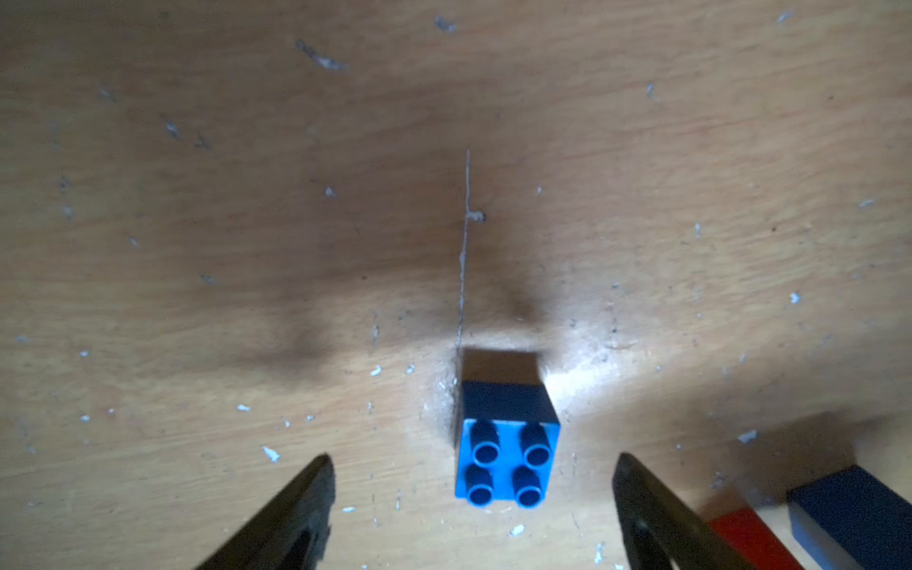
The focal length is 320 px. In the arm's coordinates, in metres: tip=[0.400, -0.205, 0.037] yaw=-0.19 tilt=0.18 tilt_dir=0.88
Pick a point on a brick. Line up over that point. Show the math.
Brick: pixel (508, 463)
Going straight down, the gripper lands at: (460, 448)
Offset right in the image ≈ 0.015 m
Offset up in the image ≈ -0.005 m
Image right, in the arm's axes = (cos(yaw), sin(yaw)) = (cos(-0.19), sin(-0.19)) = (0.982, -0.189)
Image up, in the arm's axes = (-sin(yaw), cos(yaw)) = (0.189, 0.982)
Move = offset right × image right + offset up × image up = 0.015 × (0.982, -0.189) + (-0.005) × (0.189, 0.982) = (0.014, -0.008) m
New position = tip + move = (0.400, -0.205) + (0.014, -0.008) = (0.414, -0.213) m
Distance to move = √(0.014² + (-0.008)²) = 0.016 m
Already lined up (within 0.02 m)? 0.016 < 0.02, so yes
